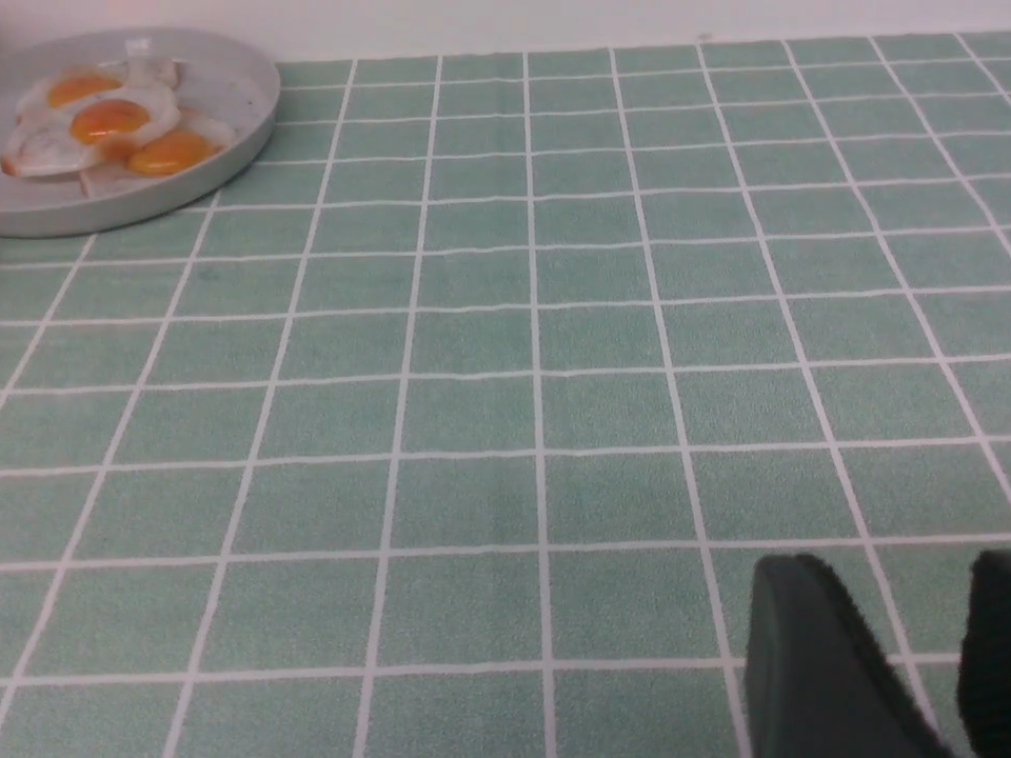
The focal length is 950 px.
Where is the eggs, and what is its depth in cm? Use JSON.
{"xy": [105, 120], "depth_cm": 46.3}
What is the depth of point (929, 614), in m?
0.268
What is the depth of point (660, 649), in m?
0.263
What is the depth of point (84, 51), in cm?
52.9
